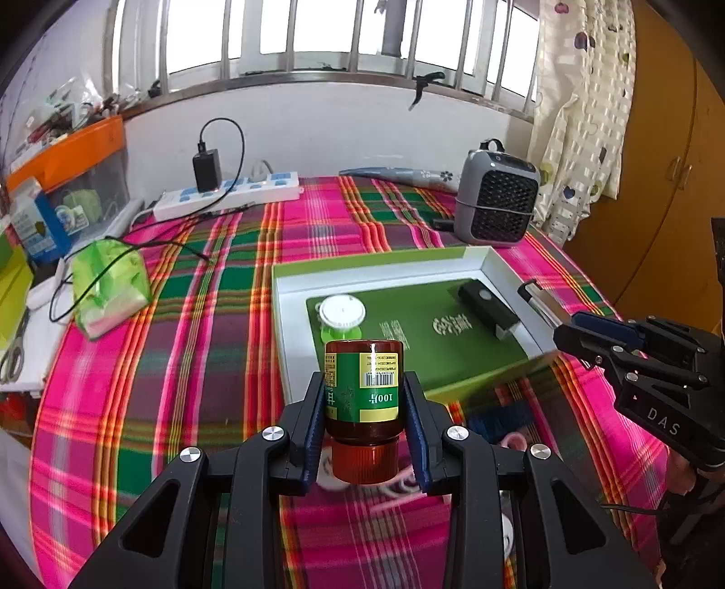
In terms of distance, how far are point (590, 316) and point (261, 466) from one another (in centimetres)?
20.4

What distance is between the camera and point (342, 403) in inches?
3.74

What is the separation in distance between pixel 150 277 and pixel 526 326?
425 millimetres

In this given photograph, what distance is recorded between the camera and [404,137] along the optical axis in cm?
58.3

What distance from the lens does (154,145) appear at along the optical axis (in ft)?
1.324

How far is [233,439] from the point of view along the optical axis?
0.527 feet

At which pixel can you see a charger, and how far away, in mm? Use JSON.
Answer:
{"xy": [206, 171], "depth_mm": 350}

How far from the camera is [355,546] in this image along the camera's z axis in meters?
0.121

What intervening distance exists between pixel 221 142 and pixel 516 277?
23.69 inches

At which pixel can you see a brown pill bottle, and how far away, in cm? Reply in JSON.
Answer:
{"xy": [364, 390], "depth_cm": 9.4}

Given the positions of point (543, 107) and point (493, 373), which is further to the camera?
point (543, 107)

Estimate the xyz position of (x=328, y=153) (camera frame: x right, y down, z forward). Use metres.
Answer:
(-0.075, -0.353, 0.567)

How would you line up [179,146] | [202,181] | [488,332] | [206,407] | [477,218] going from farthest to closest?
[179,146] > [202,181] > [477,218] > [488,332] > [206,407]

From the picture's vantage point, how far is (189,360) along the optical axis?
19.9 cm

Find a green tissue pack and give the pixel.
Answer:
(111, 286)

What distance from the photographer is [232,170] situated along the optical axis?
1.700 ft

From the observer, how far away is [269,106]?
0.450 meters

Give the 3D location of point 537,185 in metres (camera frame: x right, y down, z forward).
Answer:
(0.231, -0.161, 0.288)

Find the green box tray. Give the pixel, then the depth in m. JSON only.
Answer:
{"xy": [290, 290], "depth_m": 0.258}

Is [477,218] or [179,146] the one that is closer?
[477,218]

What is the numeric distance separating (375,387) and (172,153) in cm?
65.2
